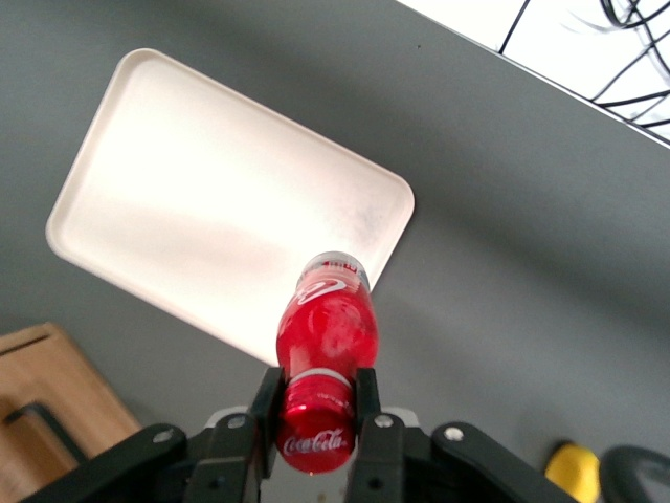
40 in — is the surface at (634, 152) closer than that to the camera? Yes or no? yes
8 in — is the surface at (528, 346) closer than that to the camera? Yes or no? no
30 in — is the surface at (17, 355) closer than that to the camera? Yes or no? yes
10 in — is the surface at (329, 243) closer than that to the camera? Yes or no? no
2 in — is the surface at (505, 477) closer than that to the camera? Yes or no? no
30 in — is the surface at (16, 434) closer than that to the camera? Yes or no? yes
